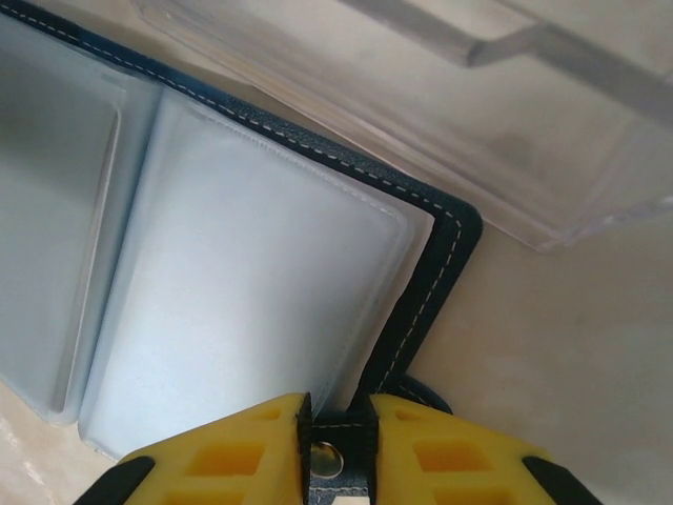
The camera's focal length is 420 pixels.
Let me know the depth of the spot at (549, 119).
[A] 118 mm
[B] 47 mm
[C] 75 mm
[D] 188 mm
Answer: [C]
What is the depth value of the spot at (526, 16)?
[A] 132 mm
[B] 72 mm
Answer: [B]
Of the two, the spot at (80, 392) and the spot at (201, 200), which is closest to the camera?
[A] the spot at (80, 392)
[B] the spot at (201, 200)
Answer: [B]
